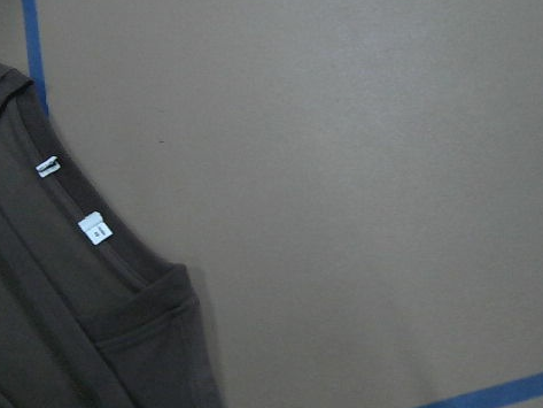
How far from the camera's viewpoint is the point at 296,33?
34.3 cm

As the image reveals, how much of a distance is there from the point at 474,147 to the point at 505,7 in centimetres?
9.8

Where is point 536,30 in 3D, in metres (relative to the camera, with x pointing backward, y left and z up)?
(-0.325, -0.161, 0.105)

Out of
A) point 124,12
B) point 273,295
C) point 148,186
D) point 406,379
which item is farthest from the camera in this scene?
point 124,12

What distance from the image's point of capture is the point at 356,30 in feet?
1.113

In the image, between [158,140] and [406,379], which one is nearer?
[406,379]

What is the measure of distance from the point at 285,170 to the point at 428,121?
3.50 inches

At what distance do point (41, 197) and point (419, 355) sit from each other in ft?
0.779

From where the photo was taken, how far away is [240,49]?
1.128ft

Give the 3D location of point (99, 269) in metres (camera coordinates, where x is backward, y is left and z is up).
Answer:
(-0.306, 0.100, -0.038)

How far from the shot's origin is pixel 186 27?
354 millimetres

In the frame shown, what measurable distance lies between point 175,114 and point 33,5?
0.146 m

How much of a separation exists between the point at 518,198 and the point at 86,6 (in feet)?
1.011

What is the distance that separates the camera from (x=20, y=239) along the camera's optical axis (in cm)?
31.8

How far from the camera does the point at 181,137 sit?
0.329 meters

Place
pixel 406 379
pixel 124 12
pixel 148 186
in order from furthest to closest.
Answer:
1. pixel 124 12
2. pixel 148 186
3. pixel 406 379

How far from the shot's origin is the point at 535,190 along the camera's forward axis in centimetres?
29.6

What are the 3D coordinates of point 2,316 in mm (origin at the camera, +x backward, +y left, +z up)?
(-303, 156, -65)

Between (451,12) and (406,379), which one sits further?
(451,12)

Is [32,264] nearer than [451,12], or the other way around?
[32,264]

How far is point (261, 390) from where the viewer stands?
278 millimetres

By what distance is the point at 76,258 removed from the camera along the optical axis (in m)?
0.310

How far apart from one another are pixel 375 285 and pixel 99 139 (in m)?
0.192
